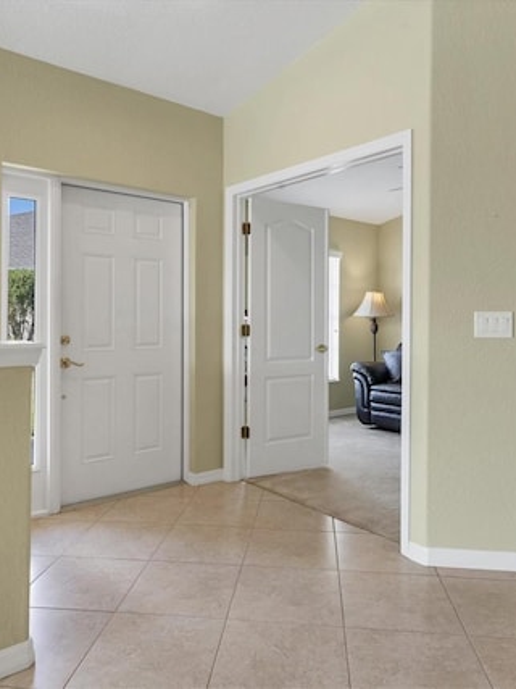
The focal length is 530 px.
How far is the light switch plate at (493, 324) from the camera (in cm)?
245.3
